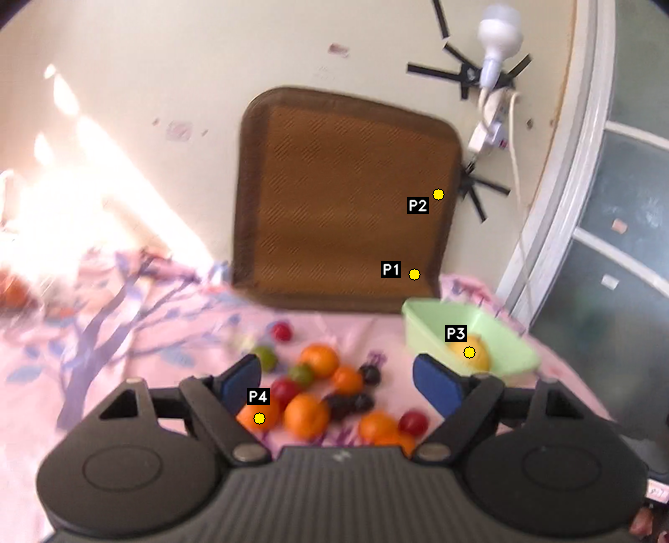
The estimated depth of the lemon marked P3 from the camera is 345 millimeters.
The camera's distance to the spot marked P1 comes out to 591 millimeters.
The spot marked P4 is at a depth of 227 millimeters.
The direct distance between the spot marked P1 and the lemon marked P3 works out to 266 millimeters.
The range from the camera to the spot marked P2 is 526 millimeters.
